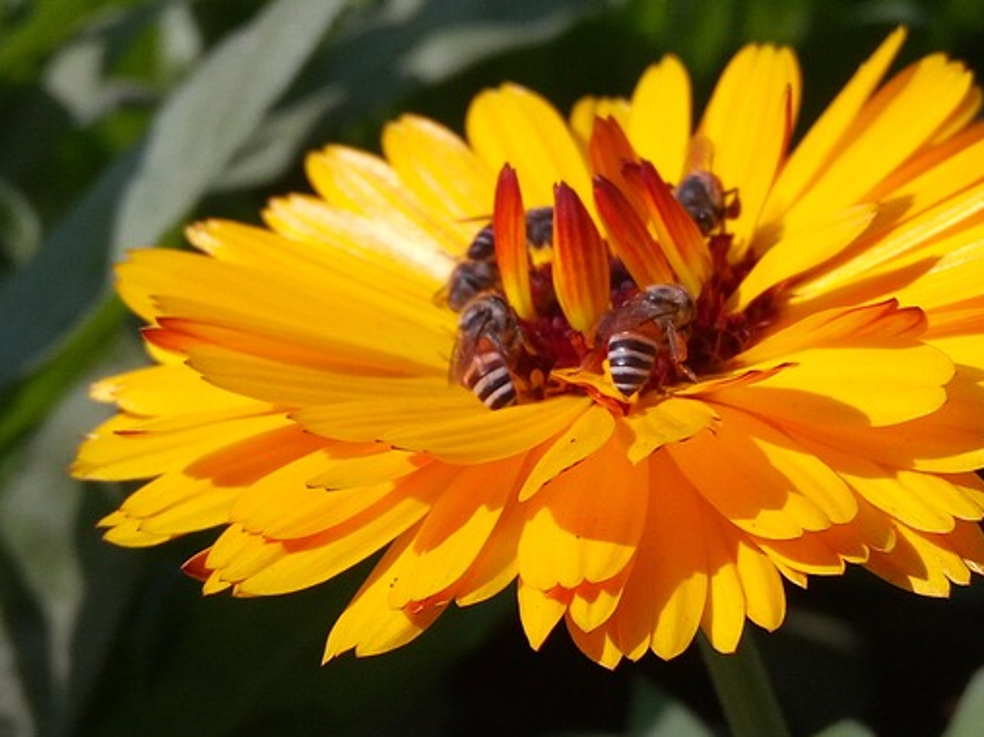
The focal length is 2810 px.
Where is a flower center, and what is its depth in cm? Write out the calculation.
Position in the image: (600, 286)
Opposite edges: (455, 342), (730, 235)
Size in the image = √((730 - 455)² + (342 - 235)²) = 295 px
Actual size ≈ 1.8 cm
Depth = focal length · actual size / size in the image = 2810 · 1.8 / 295 = 17.1 cm
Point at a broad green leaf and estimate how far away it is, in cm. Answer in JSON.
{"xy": [51, 289], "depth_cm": 23.3}
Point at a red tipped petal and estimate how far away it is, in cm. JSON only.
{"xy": [511, 243], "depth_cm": 16.9}
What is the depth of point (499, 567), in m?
0.151
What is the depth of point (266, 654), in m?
0.246
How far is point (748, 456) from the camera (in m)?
0.154
